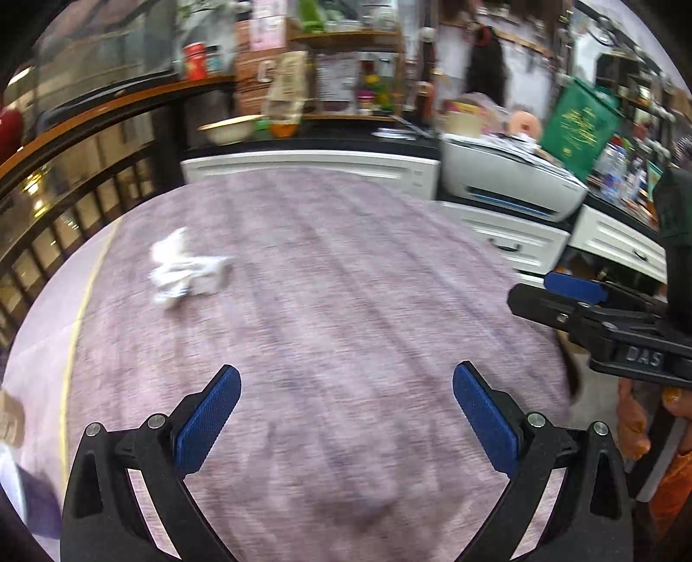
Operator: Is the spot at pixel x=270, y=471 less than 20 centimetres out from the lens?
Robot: Yes.
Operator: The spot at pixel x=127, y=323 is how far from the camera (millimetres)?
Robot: 206 millimetres.
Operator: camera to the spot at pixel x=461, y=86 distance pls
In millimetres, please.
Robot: 667 millimetres.
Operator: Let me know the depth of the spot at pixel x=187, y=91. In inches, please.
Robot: 24.5 inches.
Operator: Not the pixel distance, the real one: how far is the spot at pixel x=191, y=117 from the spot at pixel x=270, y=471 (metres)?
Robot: 1.454 metres.
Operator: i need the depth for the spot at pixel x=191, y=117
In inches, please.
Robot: 37.0 inches.
